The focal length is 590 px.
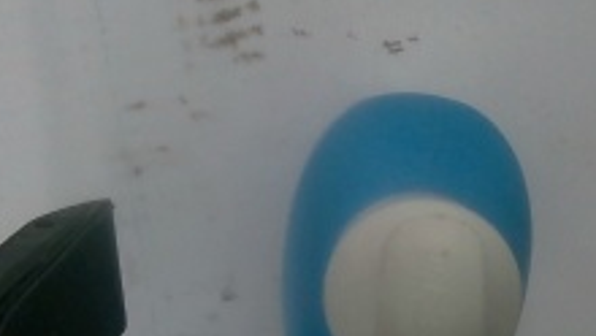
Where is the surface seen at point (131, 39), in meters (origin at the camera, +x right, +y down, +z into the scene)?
(-0.080, -0.062, 0.286)

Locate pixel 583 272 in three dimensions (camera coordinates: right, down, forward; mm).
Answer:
(137, 50, 275)

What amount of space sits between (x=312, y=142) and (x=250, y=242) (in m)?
0.058

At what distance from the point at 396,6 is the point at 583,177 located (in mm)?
119

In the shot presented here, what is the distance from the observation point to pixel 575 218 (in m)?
0.273

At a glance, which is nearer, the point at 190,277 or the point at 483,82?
the point at 483,82

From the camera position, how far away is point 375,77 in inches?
10.88

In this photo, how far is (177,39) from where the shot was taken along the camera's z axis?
11.17 inches

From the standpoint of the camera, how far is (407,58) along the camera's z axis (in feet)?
0.900

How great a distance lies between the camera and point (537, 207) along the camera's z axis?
0.274 meters

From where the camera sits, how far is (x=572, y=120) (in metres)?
0.270

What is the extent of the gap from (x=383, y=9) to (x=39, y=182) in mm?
189

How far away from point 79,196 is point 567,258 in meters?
0.240

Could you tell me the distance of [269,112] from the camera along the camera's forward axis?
282 mm

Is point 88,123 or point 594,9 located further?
point 88,123

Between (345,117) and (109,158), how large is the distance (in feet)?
0.387

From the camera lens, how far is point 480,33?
0.888 feet

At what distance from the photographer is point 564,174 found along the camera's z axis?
0.892ft

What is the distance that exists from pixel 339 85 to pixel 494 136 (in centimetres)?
7.4

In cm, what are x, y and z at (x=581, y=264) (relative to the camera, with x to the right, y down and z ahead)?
(13.5, 4.6, 27.4)

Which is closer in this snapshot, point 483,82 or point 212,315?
point 483,82
